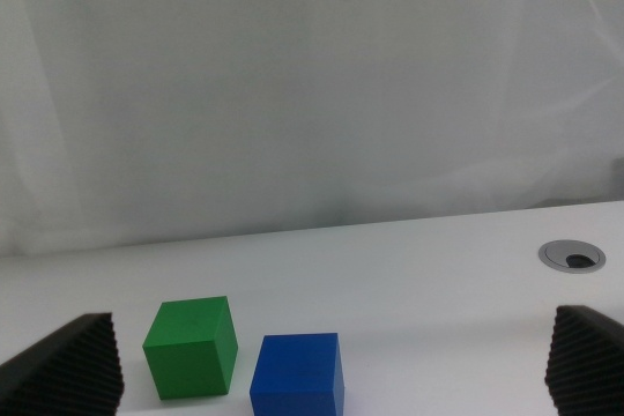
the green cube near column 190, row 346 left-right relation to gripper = left
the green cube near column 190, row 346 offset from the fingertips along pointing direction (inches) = 8
